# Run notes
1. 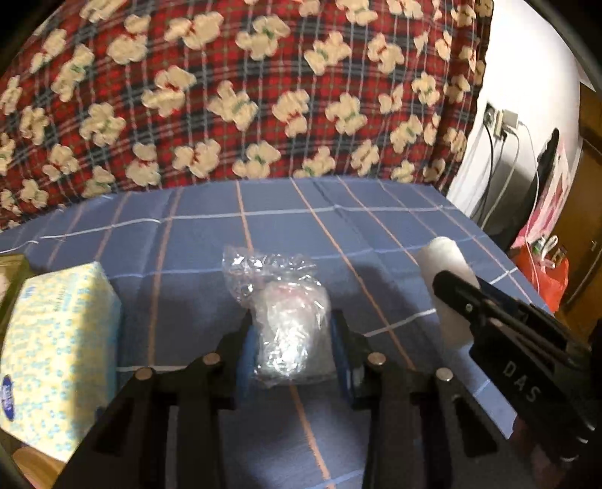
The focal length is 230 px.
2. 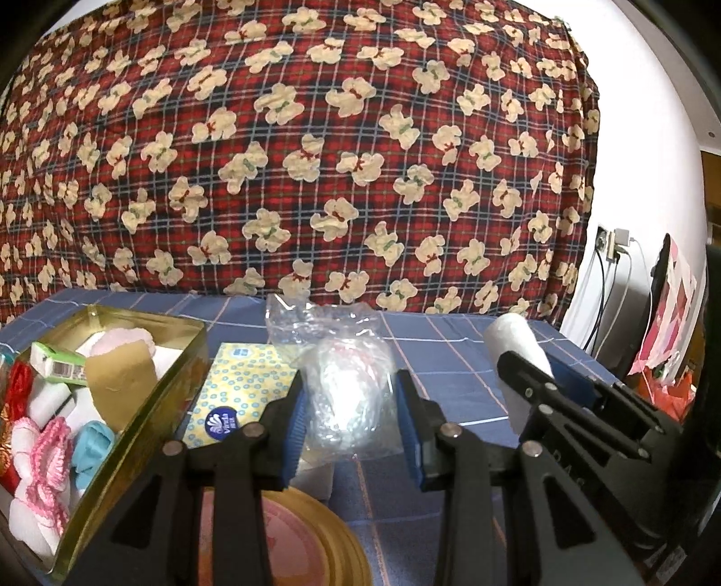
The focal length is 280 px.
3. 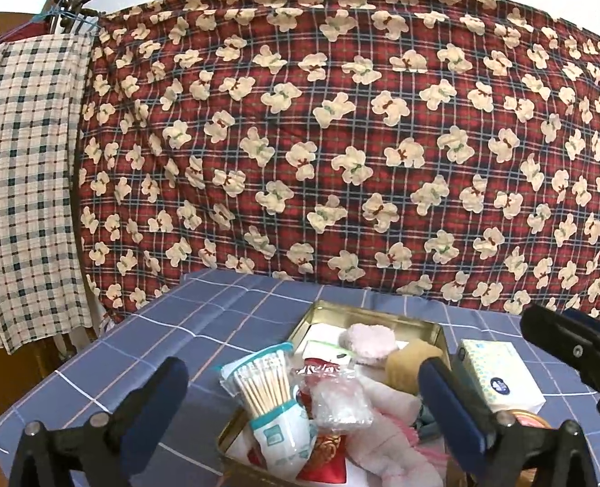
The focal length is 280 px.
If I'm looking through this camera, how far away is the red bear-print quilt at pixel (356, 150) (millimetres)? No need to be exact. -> around 495 millimeters
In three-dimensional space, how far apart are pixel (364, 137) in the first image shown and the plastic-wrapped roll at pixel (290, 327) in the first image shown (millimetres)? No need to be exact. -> around 376 millimeters
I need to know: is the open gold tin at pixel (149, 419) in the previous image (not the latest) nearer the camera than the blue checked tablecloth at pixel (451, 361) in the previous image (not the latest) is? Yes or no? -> yes
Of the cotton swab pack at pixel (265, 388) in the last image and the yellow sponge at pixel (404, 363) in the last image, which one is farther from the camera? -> the yellow sponge
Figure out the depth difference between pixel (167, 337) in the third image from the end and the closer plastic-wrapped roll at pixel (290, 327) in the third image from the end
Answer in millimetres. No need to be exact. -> around 30 millimeters
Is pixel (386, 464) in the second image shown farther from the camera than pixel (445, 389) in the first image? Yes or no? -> yes
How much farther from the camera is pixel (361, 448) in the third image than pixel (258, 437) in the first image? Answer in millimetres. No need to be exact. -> 76 millimeters
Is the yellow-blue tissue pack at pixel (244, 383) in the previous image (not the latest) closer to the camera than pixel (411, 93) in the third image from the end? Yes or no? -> yes
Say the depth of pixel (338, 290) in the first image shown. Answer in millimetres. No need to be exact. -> around 197 millimeters
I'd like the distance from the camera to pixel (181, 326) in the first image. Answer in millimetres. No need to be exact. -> around 149 millimeters
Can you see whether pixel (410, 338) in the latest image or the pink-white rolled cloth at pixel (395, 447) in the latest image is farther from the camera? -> pixel (410, 338) in the latest image
